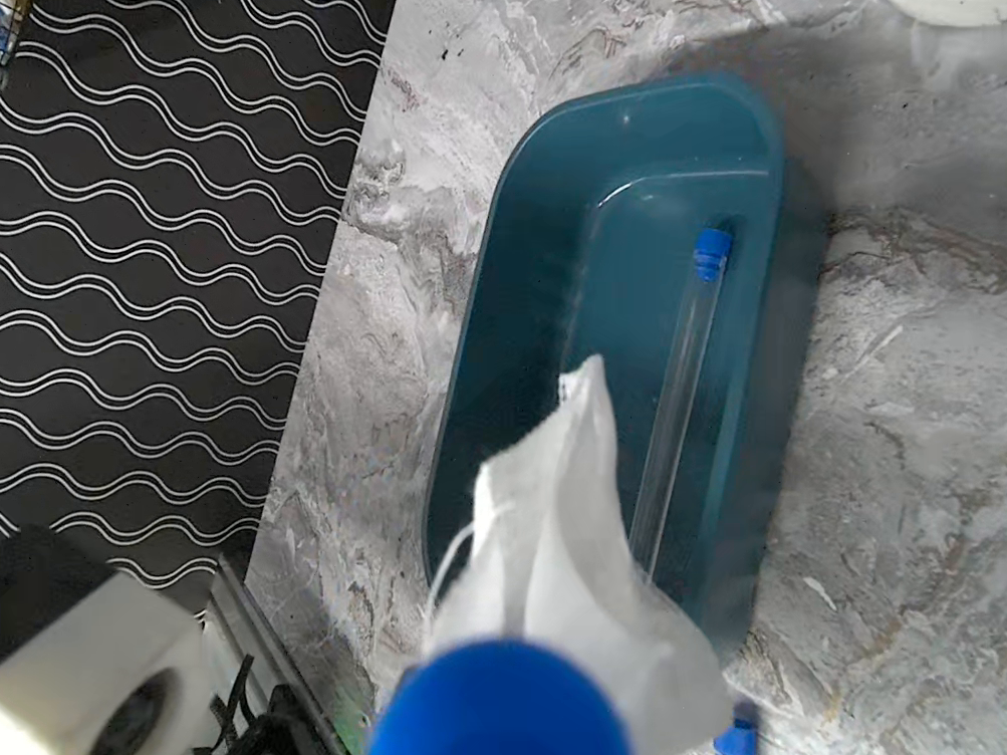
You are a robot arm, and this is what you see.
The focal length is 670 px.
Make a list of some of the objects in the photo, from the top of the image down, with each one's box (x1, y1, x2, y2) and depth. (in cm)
teal plastic tray: [423, 74, 826, 657], 37.7 cm
clear test tube: [630, 228, 732, 575], 30.9 cm

